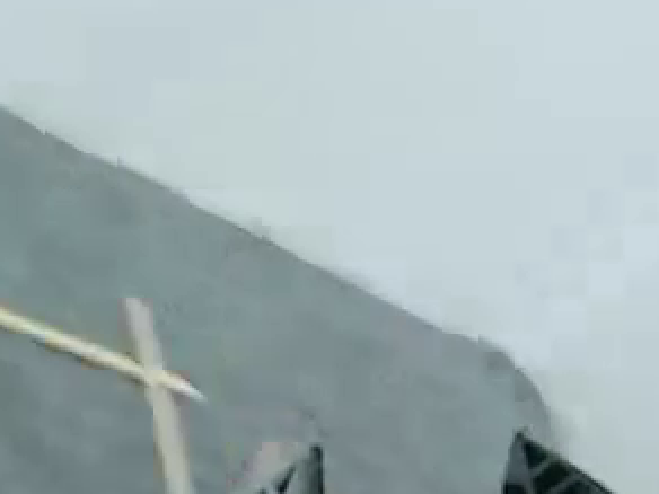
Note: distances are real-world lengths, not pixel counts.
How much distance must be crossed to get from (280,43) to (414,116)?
0.308 feet

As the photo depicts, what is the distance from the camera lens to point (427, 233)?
649 mm

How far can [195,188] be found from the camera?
580mm

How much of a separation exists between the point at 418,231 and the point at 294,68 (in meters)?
0.144

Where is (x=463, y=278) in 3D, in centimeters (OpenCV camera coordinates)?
(9.0, 2.1, 68.3)

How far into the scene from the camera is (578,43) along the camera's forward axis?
592mm

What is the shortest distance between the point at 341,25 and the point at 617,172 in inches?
8.76

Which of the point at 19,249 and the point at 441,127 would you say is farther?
the point at 441,127

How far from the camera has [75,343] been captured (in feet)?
1.351

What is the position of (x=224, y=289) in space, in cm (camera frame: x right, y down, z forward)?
(-5.1, 2.1, 50.5)

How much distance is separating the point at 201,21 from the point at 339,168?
0.122 meters

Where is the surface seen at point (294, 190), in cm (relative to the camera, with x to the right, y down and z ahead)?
(-2.0, -3.3, 59.9)

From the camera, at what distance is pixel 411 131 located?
1.965ft

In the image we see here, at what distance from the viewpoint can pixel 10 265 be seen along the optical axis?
16.67 inches

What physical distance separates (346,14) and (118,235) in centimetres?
16.8

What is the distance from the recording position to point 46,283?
0.430 m

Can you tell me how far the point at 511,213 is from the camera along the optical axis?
657 mm

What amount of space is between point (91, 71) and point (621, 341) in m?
0.457

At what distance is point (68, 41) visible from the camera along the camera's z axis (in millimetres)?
515
